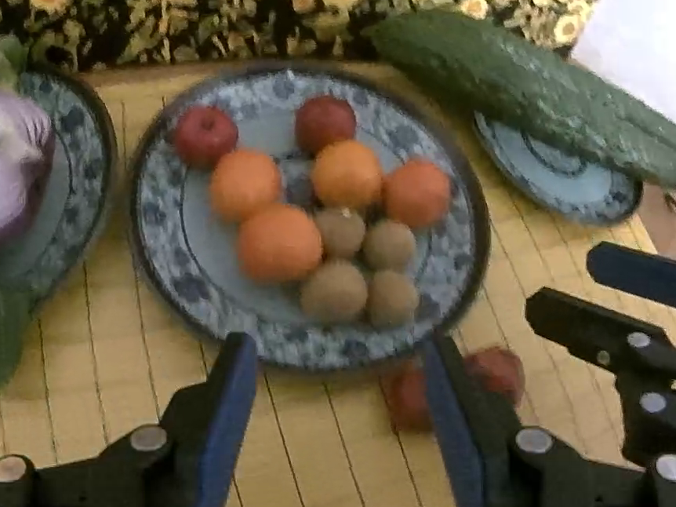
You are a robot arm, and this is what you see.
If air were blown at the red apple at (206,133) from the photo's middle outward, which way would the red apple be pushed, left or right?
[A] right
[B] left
[B] left
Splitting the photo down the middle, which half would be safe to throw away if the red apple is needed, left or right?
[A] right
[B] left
[A] right
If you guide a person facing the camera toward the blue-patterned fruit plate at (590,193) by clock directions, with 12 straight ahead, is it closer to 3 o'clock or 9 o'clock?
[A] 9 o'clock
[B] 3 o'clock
[A] 9 o'clock
